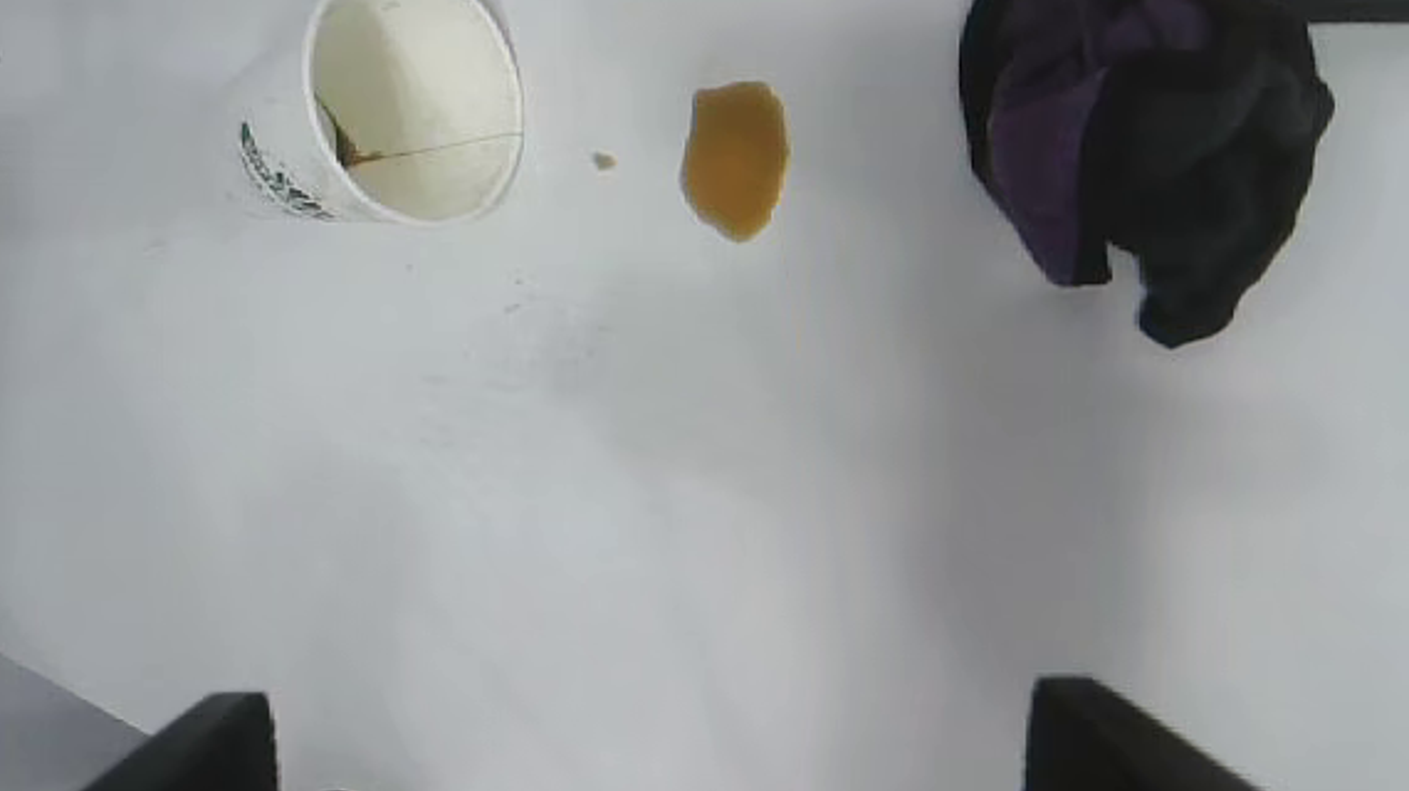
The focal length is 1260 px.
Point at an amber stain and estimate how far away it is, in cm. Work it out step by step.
Position in the image: (735, 154)
Edges: (722, 233), (750, 82)
Apparent span = √((750 − 722)² + (233 − 82)²) = 154 px
Actual span ≈ 4.6 cm
Depth = focal length × actual span ÷ apparent span = 1260 × 4.6 ÷ 154 = 37.6 cm
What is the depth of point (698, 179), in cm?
40.2
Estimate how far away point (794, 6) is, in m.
0.381
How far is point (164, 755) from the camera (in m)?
0.104
